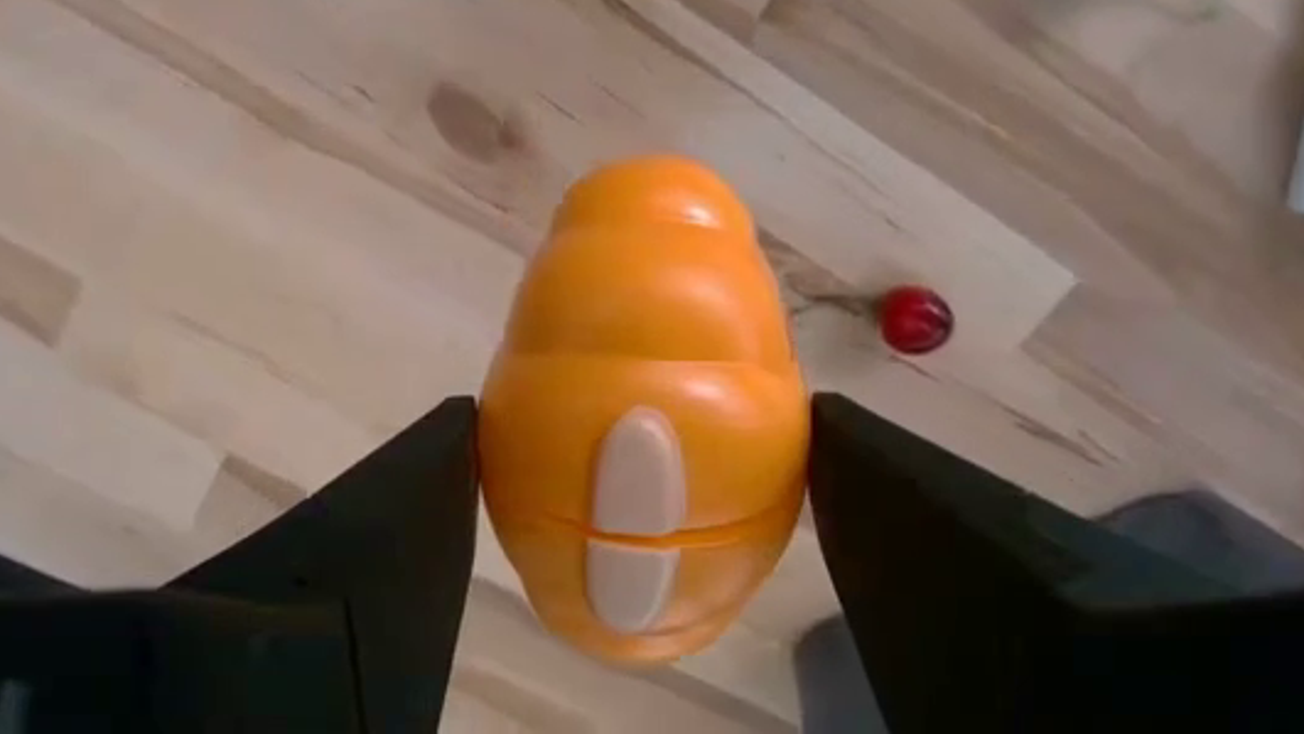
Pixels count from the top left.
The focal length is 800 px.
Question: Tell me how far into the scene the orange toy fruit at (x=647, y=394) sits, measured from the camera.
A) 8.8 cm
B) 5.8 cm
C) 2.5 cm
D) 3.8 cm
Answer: A

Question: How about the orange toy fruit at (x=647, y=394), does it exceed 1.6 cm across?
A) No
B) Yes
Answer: B

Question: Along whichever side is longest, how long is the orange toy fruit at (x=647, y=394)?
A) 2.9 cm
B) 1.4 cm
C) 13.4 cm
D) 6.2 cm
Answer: D

